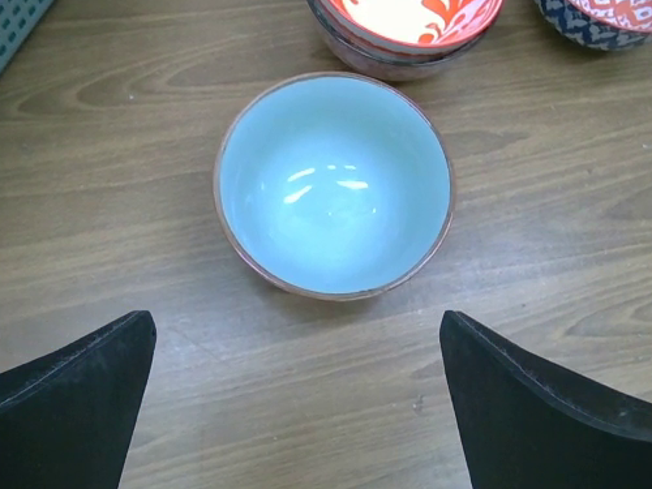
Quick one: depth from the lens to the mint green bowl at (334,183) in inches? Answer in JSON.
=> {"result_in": 11.5}
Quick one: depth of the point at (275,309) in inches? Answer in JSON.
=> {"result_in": 11.6}
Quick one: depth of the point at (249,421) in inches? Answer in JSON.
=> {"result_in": 10.9}
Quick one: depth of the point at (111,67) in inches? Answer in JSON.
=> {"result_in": 12.9}
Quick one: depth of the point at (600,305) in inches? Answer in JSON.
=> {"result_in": 12.3}
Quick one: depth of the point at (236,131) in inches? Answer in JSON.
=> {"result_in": 10.0}
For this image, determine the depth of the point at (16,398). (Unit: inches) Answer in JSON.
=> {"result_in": 3.3}
